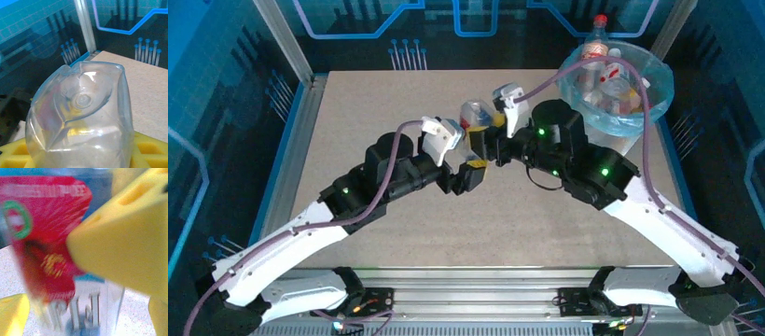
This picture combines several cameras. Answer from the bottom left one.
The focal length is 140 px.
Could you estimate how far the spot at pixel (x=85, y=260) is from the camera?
7 centimetres
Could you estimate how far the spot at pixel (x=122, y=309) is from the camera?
45 centimetres
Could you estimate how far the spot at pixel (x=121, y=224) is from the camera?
4 centimetres
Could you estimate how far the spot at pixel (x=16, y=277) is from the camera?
52 centimetres
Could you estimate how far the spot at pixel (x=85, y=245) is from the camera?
6 centimetres
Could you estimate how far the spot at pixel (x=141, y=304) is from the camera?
47 centimetres
